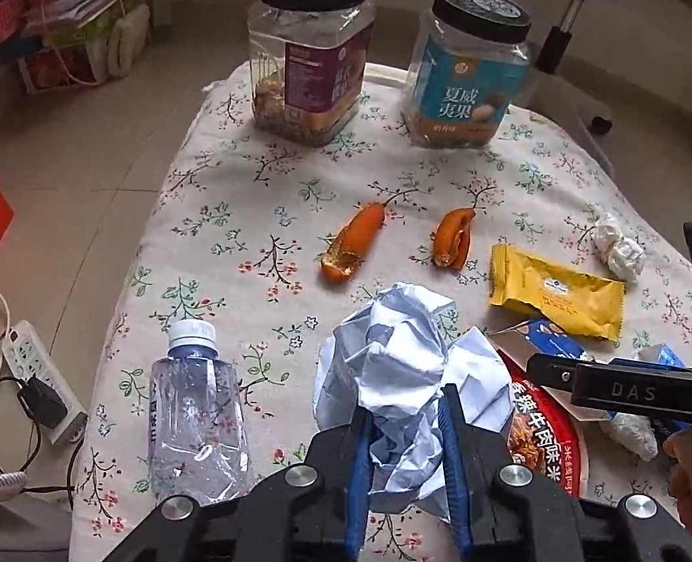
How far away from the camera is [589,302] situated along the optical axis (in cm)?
31.1

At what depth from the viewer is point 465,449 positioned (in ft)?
0.273

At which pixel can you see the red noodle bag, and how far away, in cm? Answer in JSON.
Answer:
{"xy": [543, 443], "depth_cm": 21.0}

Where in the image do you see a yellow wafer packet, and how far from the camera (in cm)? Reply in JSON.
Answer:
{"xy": [556, 291], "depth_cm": 31.8}

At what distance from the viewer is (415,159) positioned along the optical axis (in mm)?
390

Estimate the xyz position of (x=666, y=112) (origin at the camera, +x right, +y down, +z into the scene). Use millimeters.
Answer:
(1175, -668, 1092)

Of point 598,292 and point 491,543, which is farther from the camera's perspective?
point 598,292

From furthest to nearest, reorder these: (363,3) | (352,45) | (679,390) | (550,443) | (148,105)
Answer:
(148,105) → (352,45) → (363,3) → (550,443) → (679,390)

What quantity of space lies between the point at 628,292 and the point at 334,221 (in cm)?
29.5

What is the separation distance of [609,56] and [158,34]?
4.841ft

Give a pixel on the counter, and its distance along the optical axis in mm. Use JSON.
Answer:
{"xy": [258, 232], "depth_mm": 333}

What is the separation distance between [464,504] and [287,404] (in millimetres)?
206

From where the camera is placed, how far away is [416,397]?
10.2cm

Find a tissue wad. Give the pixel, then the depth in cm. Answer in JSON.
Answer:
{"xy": [619, 248], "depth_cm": 33.0}

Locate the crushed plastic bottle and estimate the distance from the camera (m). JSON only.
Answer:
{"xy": [195, 423], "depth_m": 0.216}

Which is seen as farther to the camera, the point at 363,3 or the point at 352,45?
the point at 352,45

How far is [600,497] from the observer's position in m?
0.230

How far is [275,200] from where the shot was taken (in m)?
0.353

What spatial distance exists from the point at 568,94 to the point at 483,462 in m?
1.041

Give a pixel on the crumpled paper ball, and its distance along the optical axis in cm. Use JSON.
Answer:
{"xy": [410, 384], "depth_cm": 10.5}

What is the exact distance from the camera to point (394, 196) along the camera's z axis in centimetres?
36.0

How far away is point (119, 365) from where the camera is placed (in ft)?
0.851

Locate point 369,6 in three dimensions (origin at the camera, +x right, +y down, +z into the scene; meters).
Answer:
(0.011, -0.251, 0.312)
